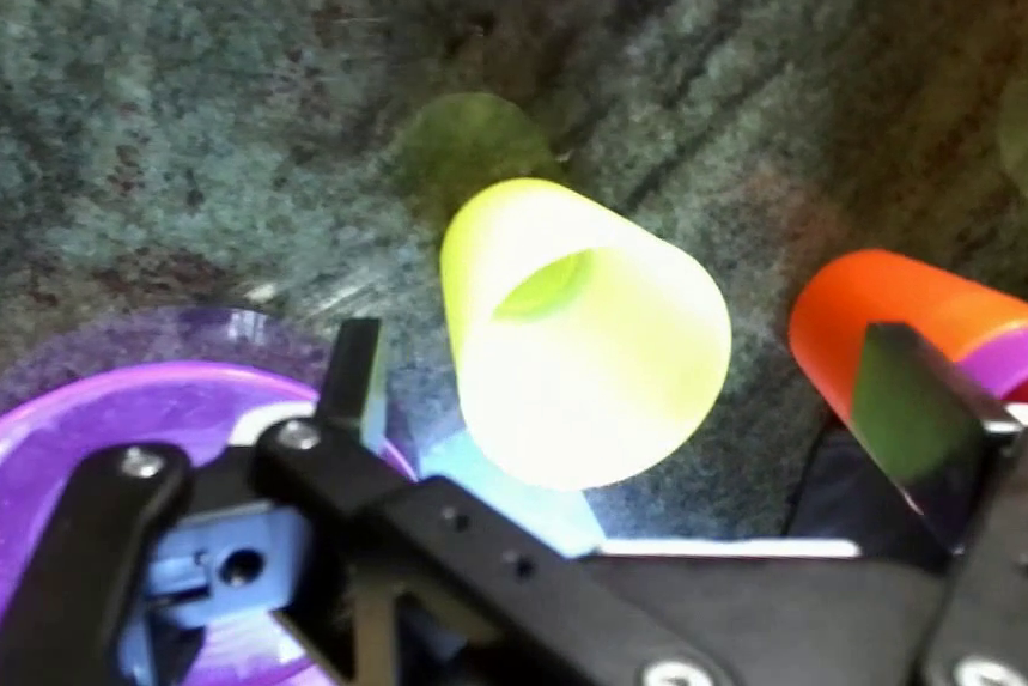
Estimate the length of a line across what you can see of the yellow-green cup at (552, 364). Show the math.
Actual size: about 7.5 cm
Edges: (498, 464), (632, 222)
Apparent size = sqrt((632 - 498)^2 + (464 - 222)^2) = 277 px
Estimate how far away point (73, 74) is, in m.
0.261
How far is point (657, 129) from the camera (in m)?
0.306
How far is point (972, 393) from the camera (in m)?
0.129
